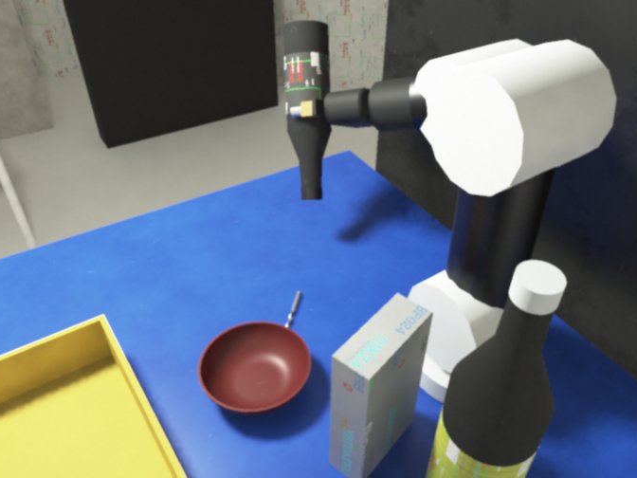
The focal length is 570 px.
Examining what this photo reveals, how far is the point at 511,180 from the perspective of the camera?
0.420 metres

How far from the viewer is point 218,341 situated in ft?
2.117

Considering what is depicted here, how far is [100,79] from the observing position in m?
2.472

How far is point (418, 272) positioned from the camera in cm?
77.7

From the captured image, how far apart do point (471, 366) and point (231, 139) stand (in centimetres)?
247.1

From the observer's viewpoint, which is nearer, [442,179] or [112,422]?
[112,422]

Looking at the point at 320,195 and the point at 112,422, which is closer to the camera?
the point at 112,422

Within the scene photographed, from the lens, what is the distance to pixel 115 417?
0.603 meters

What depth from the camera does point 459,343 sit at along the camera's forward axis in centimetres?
55.4

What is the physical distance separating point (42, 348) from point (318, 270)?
343mm

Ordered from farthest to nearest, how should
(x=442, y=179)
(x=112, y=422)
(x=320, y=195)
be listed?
(x=442, y=179) > (x=320, y=195) > (x=112, y=422)

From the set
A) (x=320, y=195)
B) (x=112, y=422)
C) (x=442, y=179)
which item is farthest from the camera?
(x=442, y=179)

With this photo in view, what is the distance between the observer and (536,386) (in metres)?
0.369

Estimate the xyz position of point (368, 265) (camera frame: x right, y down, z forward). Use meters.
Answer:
(0.070, 0.036, 0.790)

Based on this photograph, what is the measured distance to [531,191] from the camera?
0.464 metres

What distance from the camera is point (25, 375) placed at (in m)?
0.616

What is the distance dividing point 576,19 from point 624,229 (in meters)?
0.253

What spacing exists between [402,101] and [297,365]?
0.326m

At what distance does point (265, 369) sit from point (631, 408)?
16.13 inches

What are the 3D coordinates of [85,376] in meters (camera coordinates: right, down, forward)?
(-0.257, 0.153, 0.643)

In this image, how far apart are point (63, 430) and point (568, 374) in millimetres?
553

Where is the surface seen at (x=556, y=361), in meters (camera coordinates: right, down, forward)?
(0.283, 0.146, 0.657)
